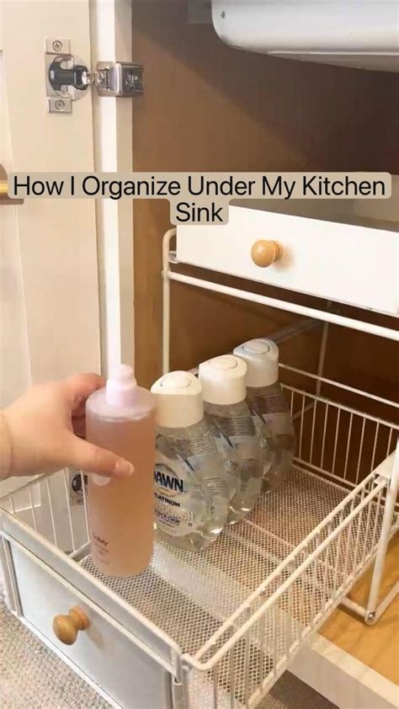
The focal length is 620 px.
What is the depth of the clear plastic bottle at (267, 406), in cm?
87.5
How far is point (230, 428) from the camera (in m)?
0.796
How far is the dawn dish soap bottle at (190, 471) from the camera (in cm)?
73.5
